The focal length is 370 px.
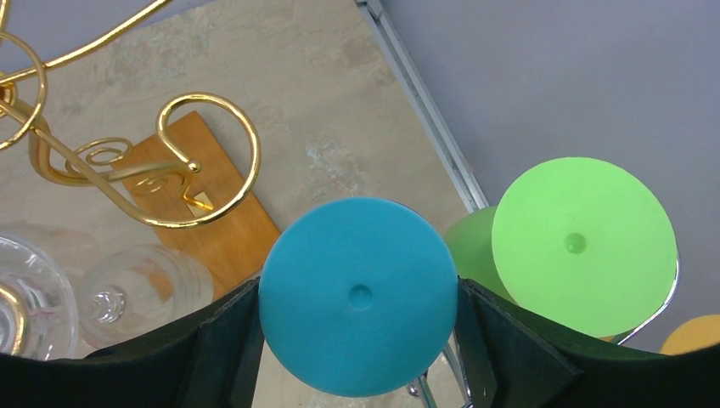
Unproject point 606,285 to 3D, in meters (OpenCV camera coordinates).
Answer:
(0.099, 0.031, 0.151)

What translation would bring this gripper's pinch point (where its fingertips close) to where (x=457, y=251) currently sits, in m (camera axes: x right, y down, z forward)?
(0.065, 0.003, 0.111)

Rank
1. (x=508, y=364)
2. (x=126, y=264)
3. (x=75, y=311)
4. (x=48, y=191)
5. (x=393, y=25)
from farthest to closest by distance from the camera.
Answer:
(x=393, y=25)
(x=48, y=191)
(x=126, y=264)
(x=75, y=311)
(x=508, y=364)

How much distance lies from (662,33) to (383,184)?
0.318 metres

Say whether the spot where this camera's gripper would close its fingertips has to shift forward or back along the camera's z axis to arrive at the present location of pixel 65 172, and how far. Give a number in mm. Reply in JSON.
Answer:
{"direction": "forward", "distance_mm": 93}

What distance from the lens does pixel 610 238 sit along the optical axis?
15.5 cm

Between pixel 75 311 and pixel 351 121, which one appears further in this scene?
pixel 351 121

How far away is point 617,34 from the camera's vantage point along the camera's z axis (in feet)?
0.908

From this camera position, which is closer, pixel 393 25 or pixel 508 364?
pixel 508 364

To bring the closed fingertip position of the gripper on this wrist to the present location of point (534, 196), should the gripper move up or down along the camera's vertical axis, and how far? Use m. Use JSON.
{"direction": "up", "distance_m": 0.031}

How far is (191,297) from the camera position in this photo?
24.8cm

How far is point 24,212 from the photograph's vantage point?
44.1 centimetres

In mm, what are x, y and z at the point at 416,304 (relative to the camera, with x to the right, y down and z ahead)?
(17, 33, 126)

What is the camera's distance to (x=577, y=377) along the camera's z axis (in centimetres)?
6.1

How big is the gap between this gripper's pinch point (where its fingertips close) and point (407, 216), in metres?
0.033

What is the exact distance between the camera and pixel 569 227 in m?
0.158

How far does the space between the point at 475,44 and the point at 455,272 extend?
1.250 feet

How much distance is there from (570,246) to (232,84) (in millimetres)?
464

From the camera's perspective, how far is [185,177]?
1.121 feet

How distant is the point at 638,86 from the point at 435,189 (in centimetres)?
26.2

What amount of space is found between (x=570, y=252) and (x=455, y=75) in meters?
0.386

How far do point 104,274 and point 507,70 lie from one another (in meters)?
0.406

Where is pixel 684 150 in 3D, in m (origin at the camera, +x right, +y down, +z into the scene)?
(0.234, -0.043, 0.268)

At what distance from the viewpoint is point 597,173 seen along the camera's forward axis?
159 millimetres

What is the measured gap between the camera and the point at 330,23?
20.44 inches

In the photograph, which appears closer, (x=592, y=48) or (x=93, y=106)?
(x=592, y=48)

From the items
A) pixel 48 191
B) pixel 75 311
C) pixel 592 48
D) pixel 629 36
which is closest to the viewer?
pixel 75 311
